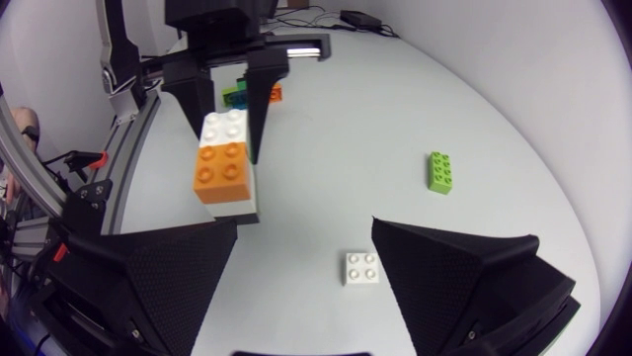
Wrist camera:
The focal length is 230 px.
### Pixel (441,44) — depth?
Roughly 610 millimeters from the viewpoint.

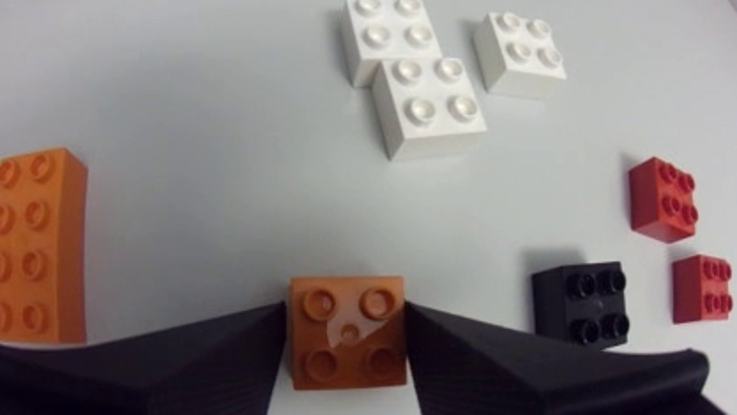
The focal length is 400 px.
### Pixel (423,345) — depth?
Roughly 85 millimeters from the viewpoint.

